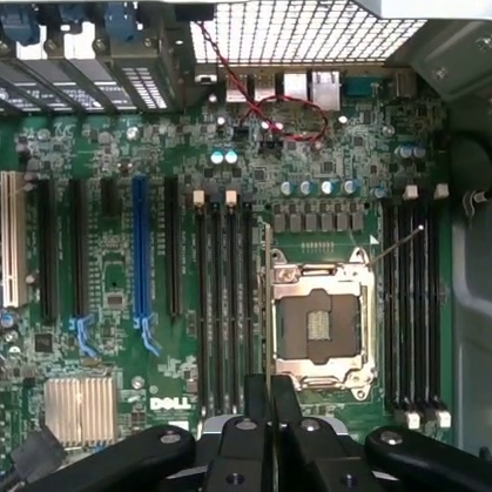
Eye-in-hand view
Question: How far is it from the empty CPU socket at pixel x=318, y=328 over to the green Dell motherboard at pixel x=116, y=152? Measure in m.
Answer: 0.179 metres.

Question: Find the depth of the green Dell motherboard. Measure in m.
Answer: 0.308 metres.

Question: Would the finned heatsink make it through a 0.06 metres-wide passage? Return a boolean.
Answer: True

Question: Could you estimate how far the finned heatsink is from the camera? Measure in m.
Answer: 0.301 metres.

